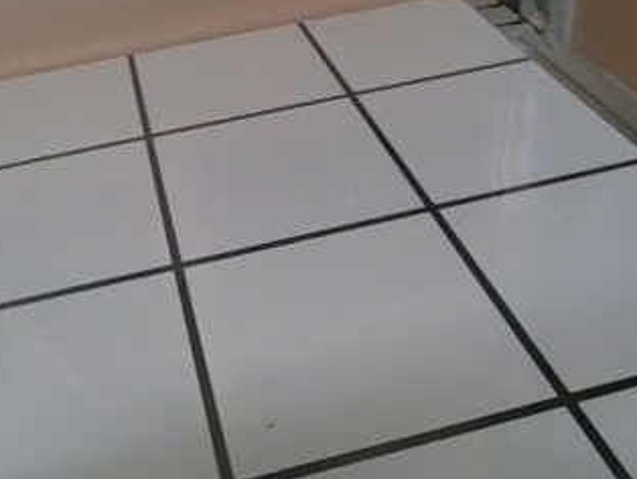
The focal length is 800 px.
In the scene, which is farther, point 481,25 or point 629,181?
point 481,25

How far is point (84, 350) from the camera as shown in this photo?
0.862 ft

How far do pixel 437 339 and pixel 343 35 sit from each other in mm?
237

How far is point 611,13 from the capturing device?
469mm

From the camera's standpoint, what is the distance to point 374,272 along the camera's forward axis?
11.23 inches

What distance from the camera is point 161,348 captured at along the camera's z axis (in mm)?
262

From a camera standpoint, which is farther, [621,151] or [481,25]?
[481,25]

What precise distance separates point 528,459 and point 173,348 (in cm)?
11.4

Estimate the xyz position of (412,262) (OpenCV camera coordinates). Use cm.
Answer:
(3.3, 0.8, 28.9)

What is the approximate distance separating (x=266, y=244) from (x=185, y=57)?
0.178 m

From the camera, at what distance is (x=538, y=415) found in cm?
23.3

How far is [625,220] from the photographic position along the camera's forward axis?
30.0cm

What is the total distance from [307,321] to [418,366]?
4.1 centimetres

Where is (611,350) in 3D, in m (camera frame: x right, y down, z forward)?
(0.089, 0.033, 0.251)

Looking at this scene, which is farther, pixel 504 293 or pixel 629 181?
pixel 629 181

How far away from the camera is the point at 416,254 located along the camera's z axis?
292mm

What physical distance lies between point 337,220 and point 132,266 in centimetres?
8.0

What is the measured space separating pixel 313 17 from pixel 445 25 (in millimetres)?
100

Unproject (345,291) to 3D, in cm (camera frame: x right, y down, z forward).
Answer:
(0.9, 1.8, 27.8)

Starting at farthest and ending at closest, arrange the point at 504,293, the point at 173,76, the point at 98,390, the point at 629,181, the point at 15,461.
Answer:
the point at 173,76
the point at 629,181
the point at 504,293
the point at 98,390
the point at 15,461

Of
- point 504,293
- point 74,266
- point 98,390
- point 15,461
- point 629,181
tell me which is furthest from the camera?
point 629,181

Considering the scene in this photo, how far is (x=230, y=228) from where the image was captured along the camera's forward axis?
1.021 ft

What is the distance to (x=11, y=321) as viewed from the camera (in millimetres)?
276
